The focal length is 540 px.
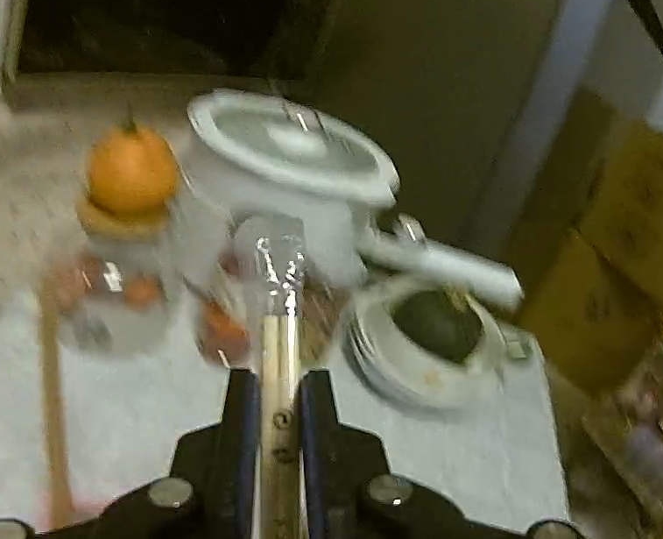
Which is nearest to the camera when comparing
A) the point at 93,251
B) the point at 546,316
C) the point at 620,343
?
the point at 93,251

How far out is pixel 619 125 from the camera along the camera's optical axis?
1021mm

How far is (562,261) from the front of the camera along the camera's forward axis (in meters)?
1.170

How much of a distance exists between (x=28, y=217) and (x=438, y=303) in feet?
1.606

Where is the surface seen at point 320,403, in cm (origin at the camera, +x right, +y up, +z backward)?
(-0.2, -2.7, -10.5)

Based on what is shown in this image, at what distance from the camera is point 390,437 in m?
0.494

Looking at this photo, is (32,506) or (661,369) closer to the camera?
(32,506)

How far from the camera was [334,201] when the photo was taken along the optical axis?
0.500 metres

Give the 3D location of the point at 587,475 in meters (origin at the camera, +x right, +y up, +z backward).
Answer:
(0.368, -0.290, -0.664)

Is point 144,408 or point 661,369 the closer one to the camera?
point 144,408

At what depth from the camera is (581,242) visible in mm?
1130

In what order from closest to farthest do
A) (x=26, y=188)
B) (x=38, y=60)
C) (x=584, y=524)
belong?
(x=38, y=60), (x=26, y=188), (x=584, y=524)

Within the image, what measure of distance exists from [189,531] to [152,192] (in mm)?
369

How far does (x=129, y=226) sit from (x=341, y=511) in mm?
383

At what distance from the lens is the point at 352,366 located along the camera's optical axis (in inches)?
22.28

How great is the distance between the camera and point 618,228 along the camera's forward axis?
1.062m

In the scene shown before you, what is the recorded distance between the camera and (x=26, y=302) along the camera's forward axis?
1.503 ft

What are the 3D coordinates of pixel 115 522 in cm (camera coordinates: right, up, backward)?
(-3.1, -3.8, -6.8)

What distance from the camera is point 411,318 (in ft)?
1.697

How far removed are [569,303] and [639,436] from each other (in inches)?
25.01

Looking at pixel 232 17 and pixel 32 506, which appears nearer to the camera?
pixel 32 506

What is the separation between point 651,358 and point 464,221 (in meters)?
0.363

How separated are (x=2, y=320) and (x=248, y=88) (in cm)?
43.5
